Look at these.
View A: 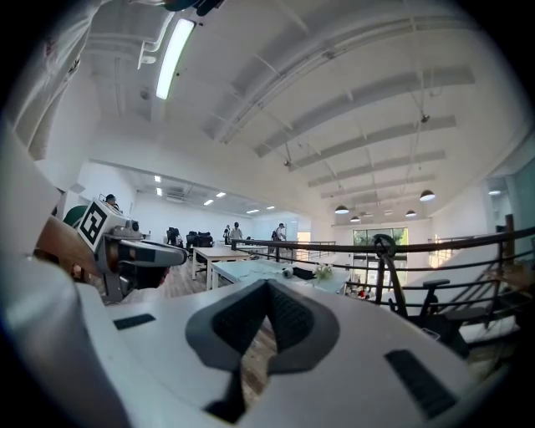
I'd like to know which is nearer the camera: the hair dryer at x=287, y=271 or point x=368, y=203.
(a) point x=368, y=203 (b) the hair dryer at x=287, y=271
(b) the hair dryer at x=287, y=271
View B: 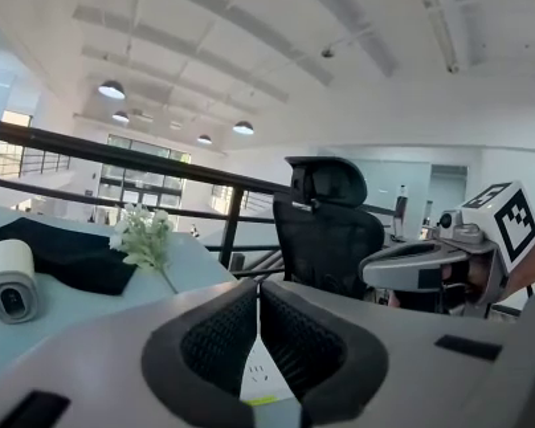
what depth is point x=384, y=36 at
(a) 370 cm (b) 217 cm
(b) 217 cm
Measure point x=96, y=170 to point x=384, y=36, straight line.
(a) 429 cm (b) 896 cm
(b) 896 cm
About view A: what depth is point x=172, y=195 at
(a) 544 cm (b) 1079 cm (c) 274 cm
(a) 544 cm
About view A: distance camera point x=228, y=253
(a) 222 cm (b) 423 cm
(a) 222 cm
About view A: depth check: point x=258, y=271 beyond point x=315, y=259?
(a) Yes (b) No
(b) No
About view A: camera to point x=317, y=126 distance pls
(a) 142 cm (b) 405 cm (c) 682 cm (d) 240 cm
(d) 240 cm
